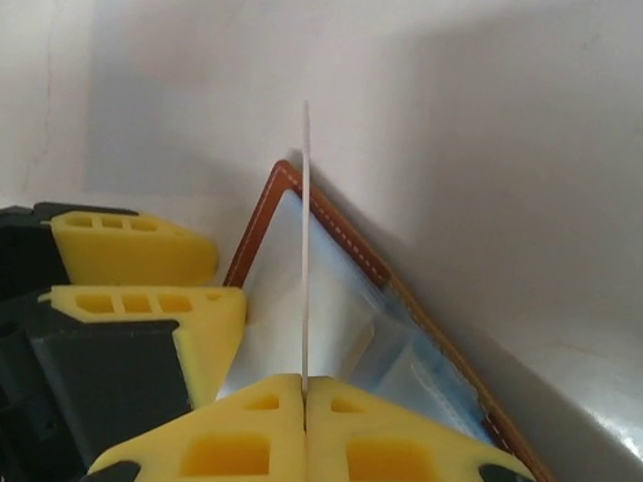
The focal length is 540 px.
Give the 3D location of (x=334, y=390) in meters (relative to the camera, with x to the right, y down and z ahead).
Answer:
(0.002, 0.023, 0.085)

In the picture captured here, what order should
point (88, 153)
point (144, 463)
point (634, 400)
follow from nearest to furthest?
1. point (144, 463)
2. point (634, 400)
3. point (88, 153)

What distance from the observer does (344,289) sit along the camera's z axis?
0.16 meters

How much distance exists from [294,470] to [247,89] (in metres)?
0.16

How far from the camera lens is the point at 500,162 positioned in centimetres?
12.8

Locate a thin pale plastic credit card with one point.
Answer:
(305, 225)

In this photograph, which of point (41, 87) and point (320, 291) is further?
point (41, 87)

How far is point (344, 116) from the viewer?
16.4 centimetres

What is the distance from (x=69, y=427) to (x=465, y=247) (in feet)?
0.38

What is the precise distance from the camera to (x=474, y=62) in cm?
13.2

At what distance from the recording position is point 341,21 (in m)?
0.16

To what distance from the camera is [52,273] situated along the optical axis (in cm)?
19.1

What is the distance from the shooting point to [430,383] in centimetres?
13.7

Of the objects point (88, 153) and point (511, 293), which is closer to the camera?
point (511, 293)

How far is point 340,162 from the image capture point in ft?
0.55

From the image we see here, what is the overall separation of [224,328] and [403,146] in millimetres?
78

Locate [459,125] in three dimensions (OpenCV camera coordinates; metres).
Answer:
(0.035, -0.029, 0.136)
